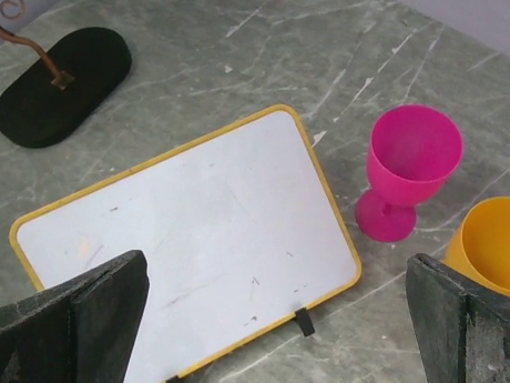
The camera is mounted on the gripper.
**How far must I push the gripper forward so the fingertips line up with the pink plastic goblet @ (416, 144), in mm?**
248

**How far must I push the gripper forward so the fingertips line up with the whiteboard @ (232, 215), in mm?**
193

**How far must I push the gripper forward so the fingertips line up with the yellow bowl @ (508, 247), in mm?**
149

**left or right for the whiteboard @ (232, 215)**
left

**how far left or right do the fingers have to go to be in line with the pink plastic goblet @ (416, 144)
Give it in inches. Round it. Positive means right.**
5

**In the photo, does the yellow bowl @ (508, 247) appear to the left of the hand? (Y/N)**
N

